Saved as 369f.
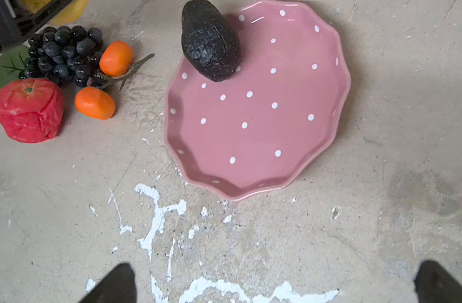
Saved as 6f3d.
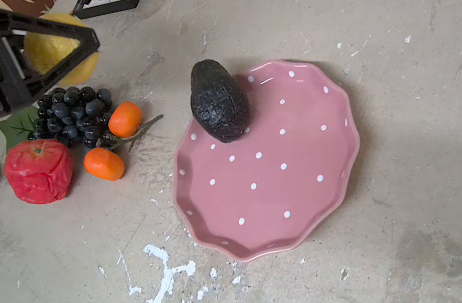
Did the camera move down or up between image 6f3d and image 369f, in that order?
Down

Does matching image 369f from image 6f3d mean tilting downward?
Yes

